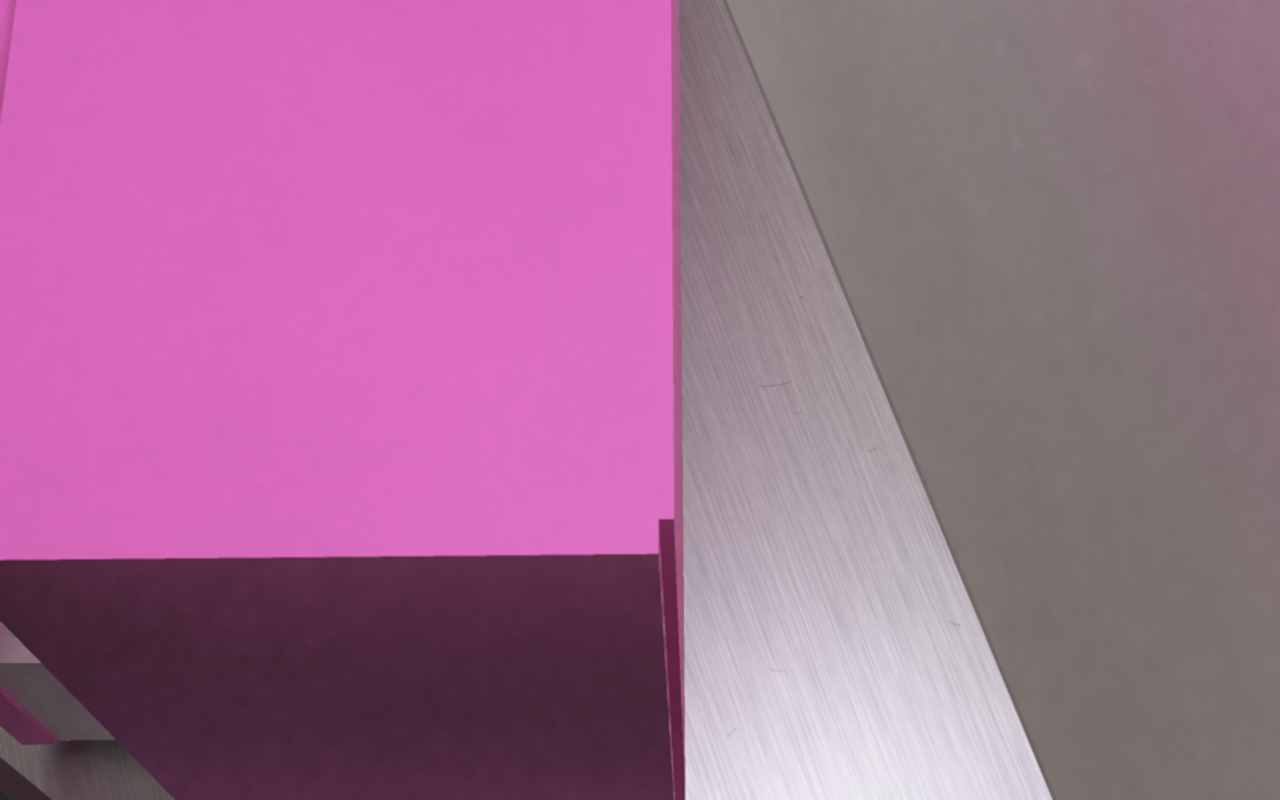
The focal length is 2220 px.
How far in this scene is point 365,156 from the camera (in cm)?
53.6

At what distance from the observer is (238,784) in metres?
0.70

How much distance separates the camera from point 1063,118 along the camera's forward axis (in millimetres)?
974

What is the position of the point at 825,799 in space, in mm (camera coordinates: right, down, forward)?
(63, 136, 756)

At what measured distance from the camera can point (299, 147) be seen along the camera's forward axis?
21.18 inches

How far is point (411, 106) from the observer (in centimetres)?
54.1

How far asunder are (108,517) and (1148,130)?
513mm

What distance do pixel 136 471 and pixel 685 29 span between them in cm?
42.7

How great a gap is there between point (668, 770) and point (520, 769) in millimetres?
45

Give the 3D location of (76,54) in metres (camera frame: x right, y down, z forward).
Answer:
(-0.140, -0.086, 0.550)

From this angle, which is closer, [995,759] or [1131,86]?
[995,759]

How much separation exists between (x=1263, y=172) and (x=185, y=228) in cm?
41.6

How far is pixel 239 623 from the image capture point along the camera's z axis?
542 mm

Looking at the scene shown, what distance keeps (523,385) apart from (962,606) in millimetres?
313

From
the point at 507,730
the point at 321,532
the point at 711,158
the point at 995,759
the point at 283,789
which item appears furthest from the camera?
the point at 711,158

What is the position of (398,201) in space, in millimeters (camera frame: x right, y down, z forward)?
(-58, -48, 531)

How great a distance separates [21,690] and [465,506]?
0.26 meters

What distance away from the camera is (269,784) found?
0.70 metres

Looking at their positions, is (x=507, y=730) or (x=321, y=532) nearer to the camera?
(x=321, y=532)

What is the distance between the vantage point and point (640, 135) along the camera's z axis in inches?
21.12

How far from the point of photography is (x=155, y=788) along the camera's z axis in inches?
30.06

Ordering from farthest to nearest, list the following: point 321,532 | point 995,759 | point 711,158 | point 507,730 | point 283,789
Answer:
1. point 711,158
2. point 995,759
3. point 283,789
4. point 507,730
5. point 321,532

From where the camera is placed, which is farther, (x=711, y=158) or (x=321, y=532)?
(x=711, y=158)
